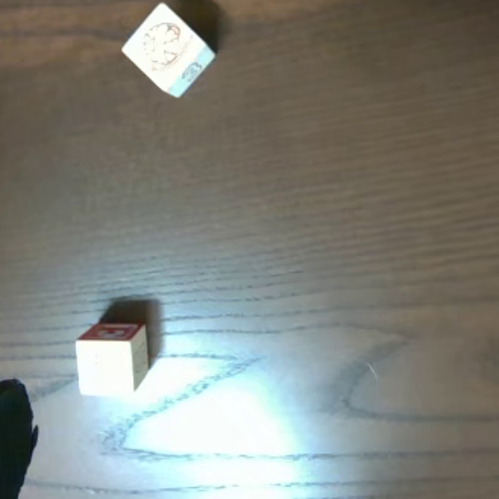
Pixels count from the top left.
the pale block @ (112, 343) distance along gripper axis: 14 cm
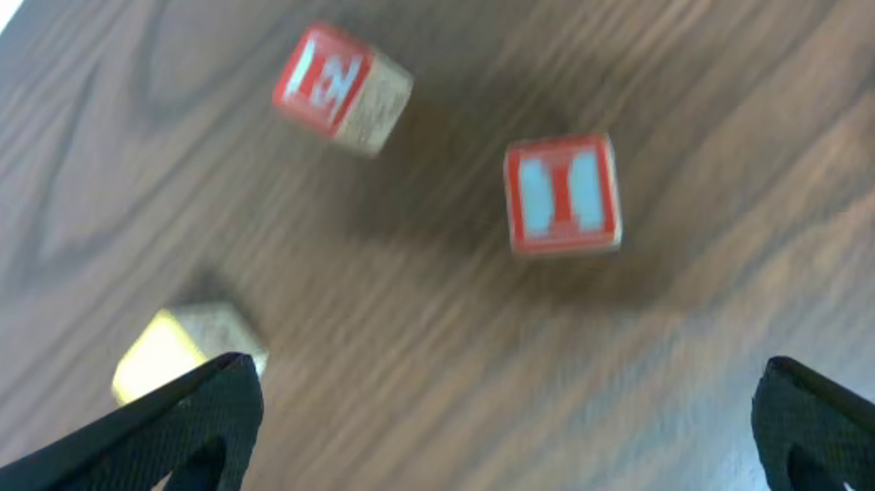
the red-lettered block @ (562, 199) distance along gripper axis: 6 cm
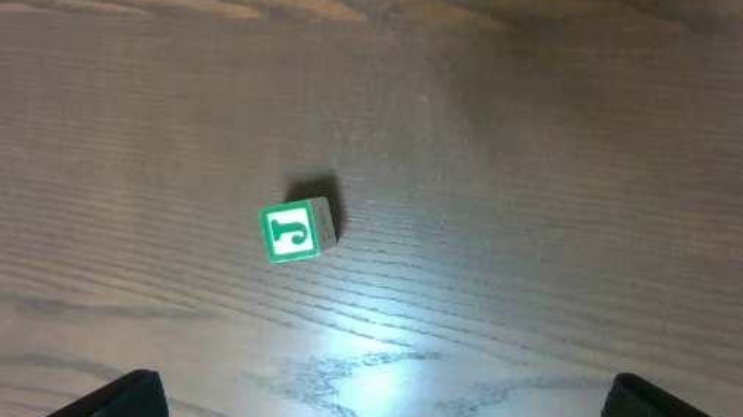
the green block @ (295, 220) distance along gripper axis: 15 cm
